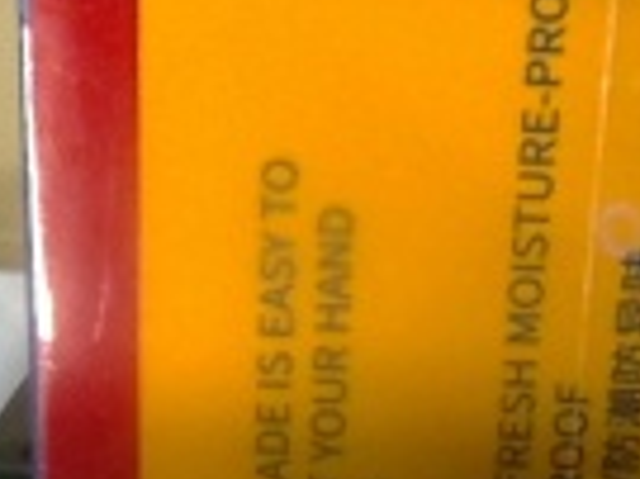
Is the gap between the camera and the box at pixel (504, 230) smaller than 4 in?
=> Yep
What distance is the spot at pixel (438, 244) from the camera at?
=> 2.6 in
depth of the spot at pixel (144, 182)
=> 2.6 in
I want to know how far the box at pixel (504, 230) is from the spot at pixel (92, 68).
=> 1.1 in
